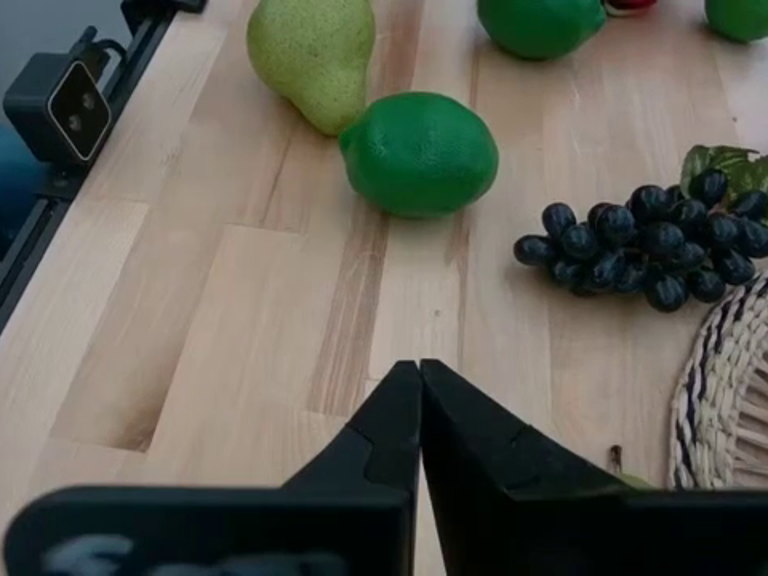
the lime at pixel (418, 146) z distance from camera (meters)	0.261
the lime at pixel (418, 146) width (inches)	3.2
